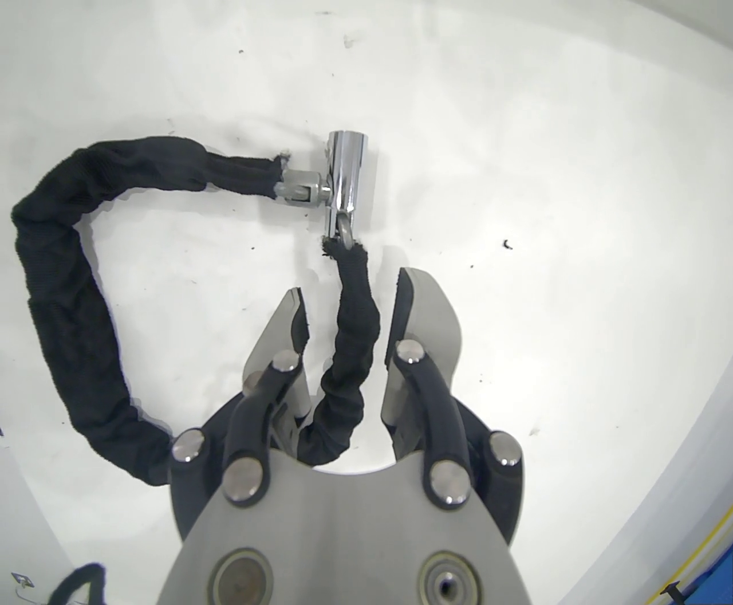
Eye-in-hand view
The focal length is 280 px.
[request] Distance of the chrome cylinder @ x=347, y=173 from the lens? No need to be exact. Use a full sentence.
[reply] In this image, the depth of the chrome cylinder @ x=347, y=173 is roughly 5 inches.
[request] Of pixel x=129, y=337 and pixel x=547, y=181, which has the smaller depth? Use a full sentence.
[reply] For pixel x=129, y=337 versus pixel x=547, y=181, closer to the camera is pixel x=547, y=181.
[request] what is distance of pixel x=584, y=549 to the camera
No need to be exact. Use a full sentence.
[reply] Measured from the camera, pixel x=584, y=549 is 10 inches away.
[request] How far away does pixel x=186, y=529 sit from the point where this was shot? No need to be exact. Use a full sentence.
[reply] The distance from the camera to pixel x=186, y=529 is 2 inches.
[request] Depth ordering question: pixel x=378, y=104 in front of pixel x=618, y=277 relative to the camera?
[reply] yes
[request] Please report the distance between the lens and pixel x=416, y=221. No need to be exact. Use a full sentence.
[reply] Pixel x=416, y=221 lies at roughly 6 inches from the camera.
